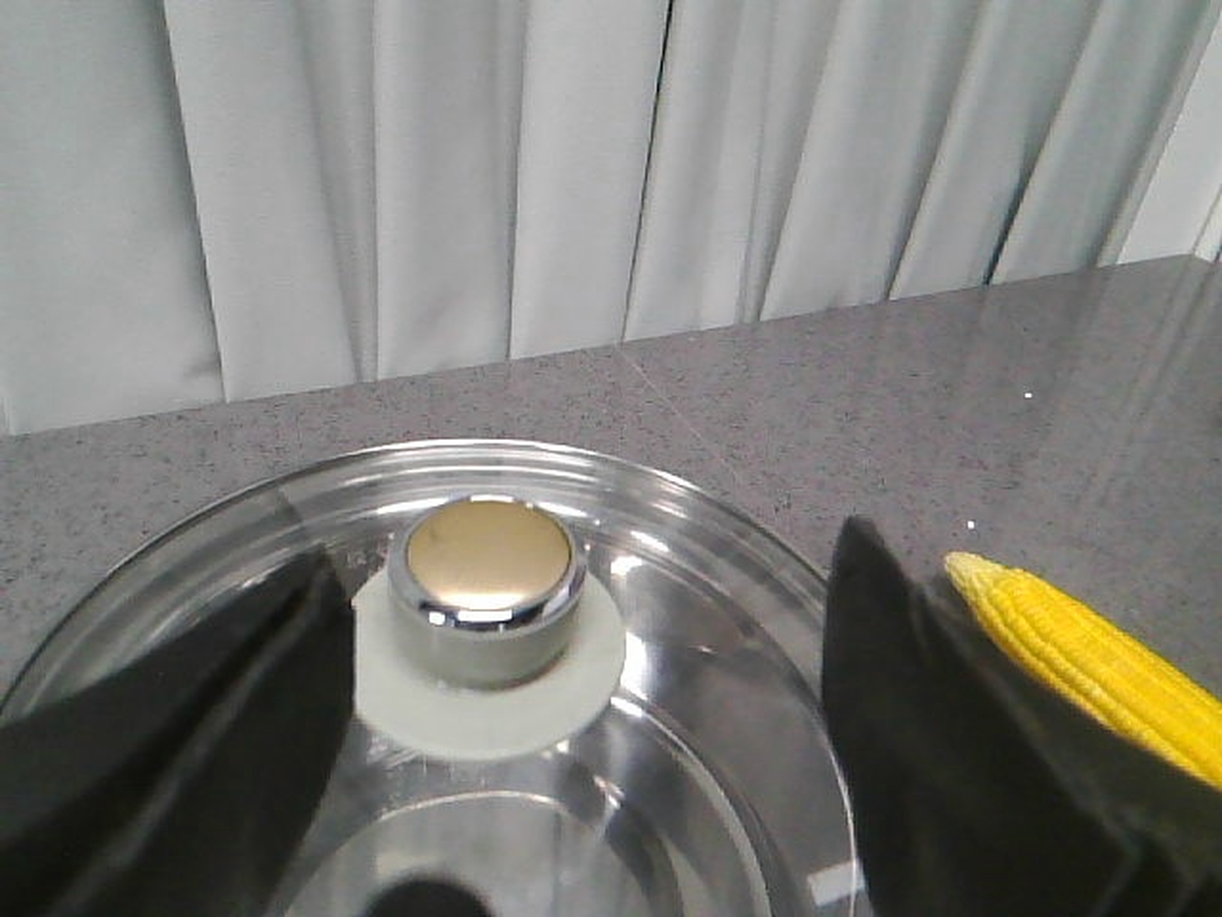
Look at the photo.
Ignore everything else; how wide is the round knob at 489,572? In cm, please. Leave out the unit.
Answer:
4.2
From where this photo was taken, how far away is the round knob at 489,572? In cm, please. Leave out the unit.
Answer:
20.8
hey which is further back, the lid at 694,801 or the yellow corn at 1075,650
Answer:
yellow corn
